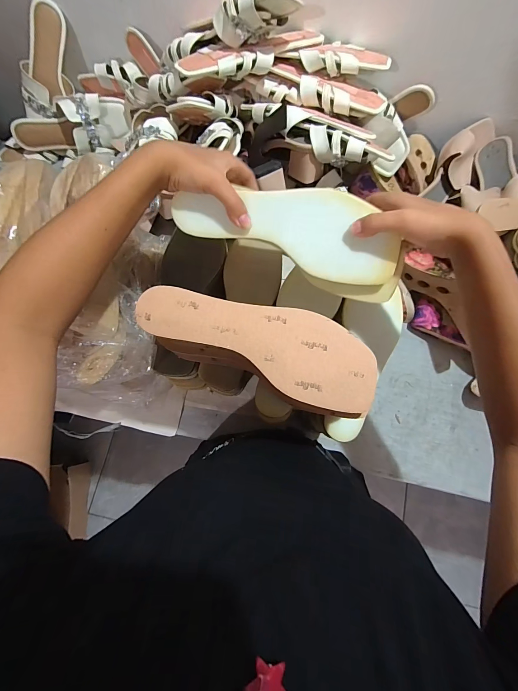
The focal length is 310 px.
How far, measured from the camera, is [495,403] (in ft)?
0.96

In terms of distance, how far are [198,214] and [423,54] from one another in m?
0.52

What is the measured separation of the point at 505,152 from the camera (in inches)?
22.82

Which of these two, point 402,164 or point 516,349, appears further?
point 402,164

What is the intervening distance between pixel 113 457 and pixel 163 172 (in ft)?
4.14

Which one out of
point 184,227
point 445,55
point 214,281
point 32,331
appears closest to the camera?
point 32,331

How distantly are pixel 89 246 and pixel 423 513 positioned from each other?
1427 mm

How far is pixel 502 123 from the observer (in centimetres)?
60.4

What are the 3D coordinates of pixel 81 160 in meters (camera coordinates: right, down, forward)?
(-0.214, -0.223, 0.374)

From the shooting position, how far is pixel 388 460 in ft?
1.80

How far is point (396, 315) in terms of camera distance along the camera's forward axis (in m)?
0.44

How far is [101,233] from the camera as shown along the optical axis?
0.923ft

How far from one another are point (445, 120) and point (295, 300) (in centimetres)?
53.7

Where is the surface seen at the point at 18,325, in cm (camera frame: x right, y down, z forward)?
(-19.1, -1.6, 24.6)

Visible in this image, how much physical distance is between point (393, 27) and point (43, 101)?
66.3 cm

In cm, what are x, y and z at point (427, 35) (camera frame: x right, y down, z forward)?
(27.1, -49.8, 49.7)

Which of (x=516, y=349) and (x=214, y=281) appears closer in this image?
(x=516, y=349)

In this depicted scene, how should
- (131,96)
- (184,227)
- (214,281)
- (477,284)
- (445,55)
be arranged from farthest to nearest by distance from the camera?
(131,96)
(445,55)
(214,281)
(184,227)
(477,284)

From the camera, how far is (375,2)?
0.49m

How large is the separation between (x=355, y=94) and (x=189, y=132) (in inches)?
12.15

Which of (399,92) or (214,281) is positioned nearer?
(214,281)

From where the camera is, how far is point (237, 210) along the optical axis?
1.024 ft

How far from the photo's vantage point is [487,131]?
0.61m
